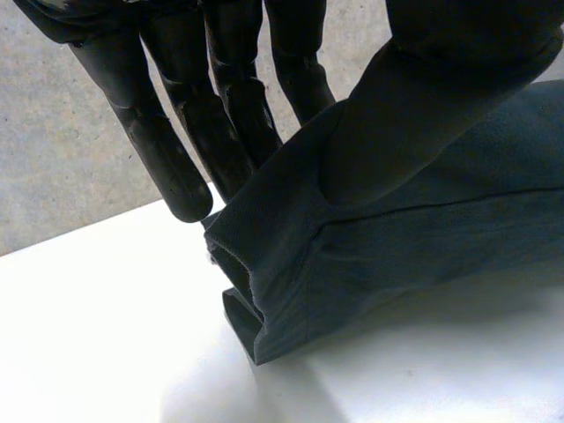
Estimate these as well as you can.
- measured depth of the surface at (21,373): 0.319 m
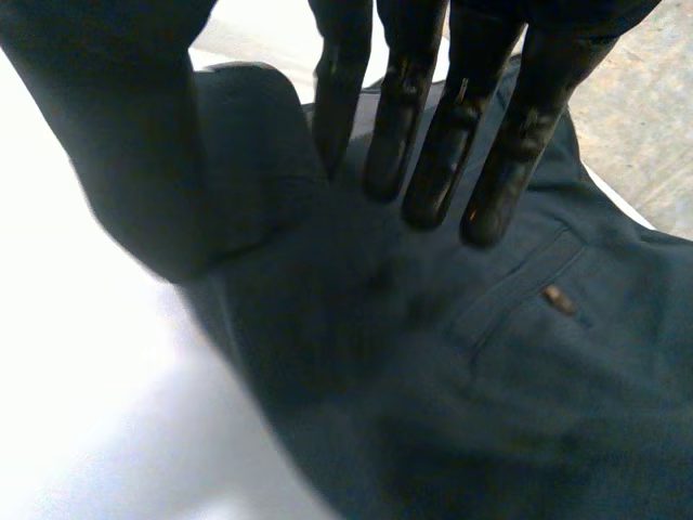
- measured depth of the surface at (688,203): 0.559 m
